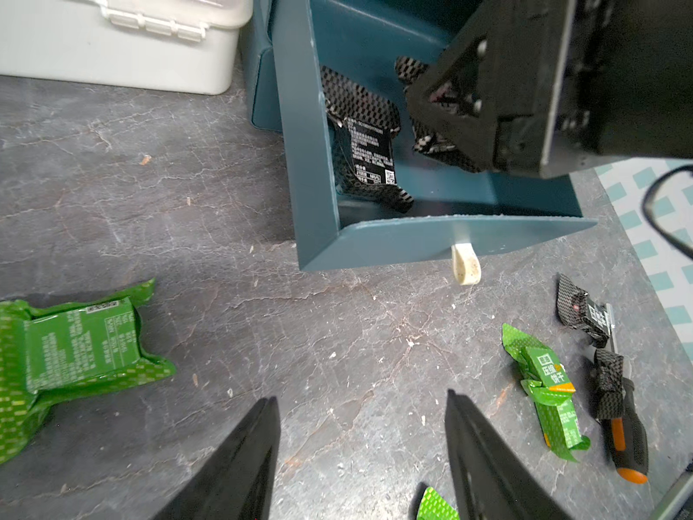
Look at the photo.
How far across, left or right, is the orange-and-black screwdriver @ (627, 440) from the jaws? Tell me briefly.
Best guess: 27.3 centimetres to the right.
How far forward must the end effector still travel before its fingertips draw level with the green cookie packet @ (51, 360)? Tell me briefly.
About 4.0 centimetres along the axis.
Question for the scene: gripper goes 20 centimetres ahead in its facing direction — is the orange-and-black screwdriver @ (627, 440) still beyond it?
No.
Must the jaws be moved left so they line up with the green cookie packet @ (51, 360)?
Yes.
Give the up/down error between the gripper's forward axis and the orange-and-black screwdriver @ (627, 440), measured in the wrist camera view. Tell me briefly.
Should be 20.3 centimetres down.
